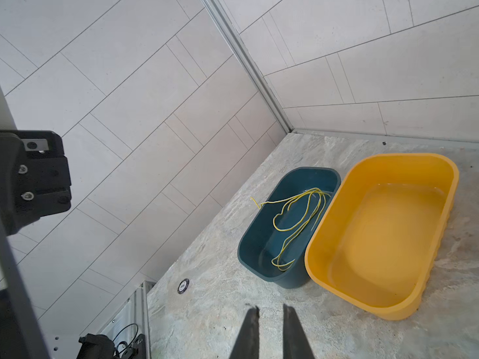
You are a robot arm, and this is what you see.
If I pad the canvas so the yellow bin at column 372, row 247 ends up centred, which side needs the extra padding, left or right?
right
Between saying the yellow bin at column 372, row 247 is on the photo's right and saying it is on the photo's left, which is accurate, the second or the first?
the first
